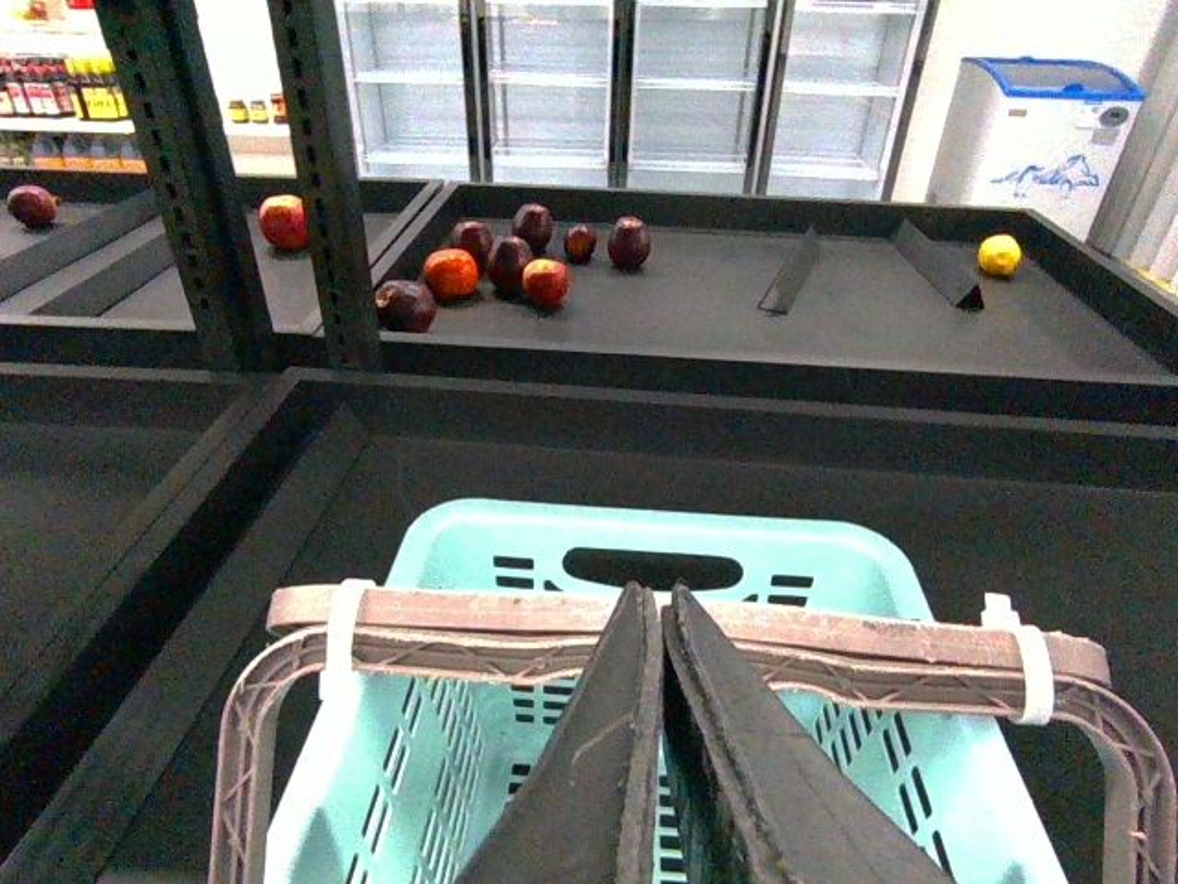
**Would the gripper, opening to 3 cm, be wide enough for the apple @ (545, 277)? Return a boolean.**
False

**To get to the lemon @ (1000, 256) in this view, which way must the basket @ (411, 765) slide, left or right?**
Right.

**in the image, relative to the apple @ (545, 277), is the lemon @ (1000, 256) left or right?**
Right.

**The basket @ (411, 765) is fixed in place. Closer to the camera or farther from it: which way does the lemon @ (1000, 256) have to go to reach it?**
Closer.

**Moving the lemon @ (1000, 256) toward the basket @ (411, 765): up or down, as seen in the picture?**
Down.

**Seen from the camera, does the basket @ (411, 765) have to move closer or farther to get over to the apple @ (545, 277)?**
Farther.

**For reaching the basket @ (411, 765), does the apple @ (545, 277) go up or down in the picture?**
Down.

